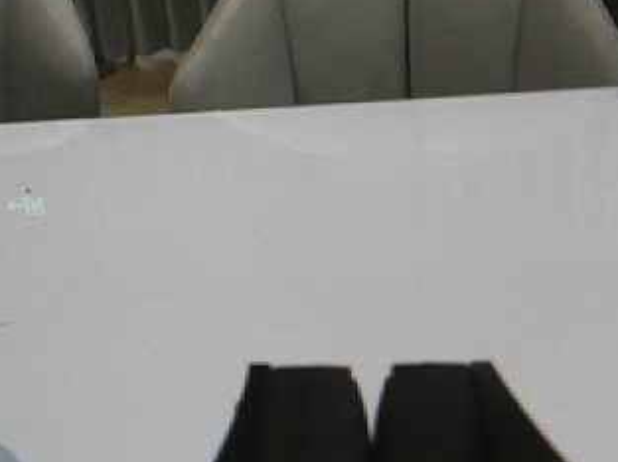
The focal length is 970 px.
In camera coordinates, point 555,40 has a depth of 0.990 m.
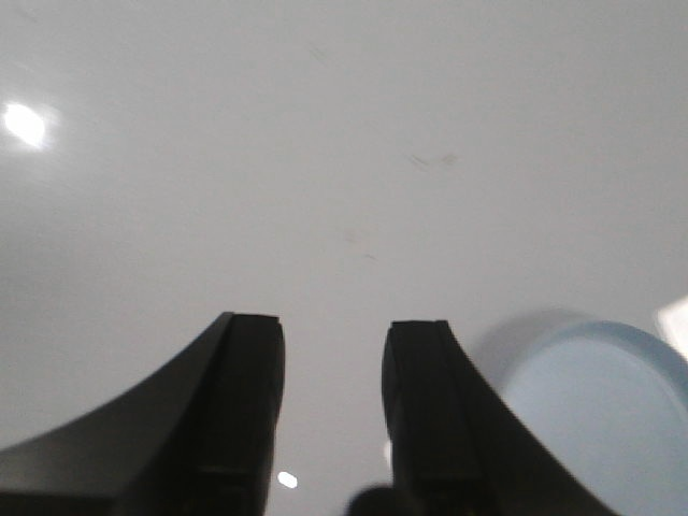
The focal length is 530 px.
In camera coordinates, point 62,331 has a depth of 0.278 m.
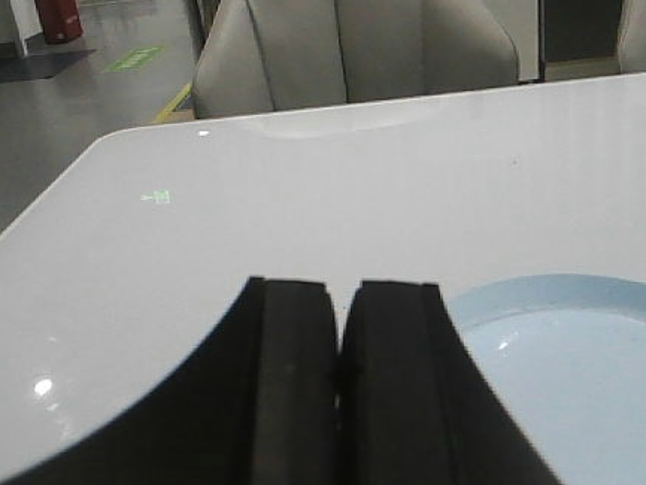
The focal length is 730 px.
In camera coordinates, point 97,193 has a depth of 0.749 m.
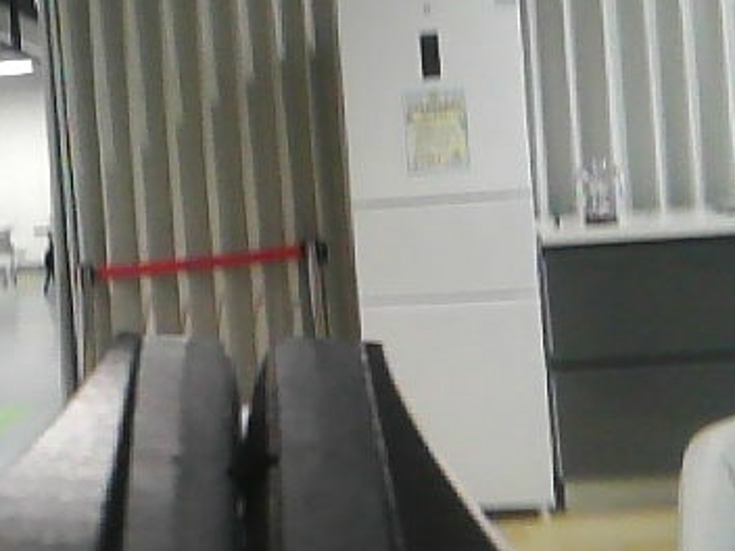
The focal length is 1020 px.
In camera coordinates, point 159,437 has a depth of 0.094 m.
